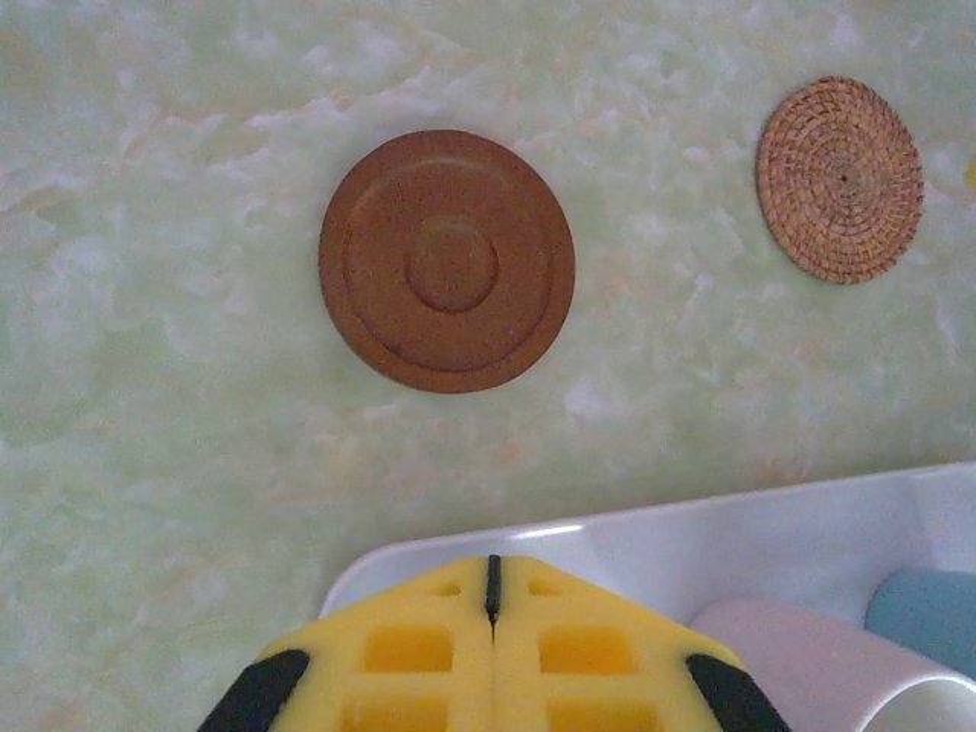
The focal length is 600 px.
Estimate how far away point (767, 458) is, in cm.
30.4
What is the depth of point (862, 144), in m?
0.32
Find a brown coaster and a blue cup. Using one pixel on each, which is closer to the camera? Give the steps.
Brown coaster: at (449, 266), depth: about 25.0 cm
Blue cup: at (923, 609), depth: about 28.9 cm
Comparison: 25.0 < 28.9
Closer: brown coaster
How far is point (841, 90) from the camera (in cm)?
31.5
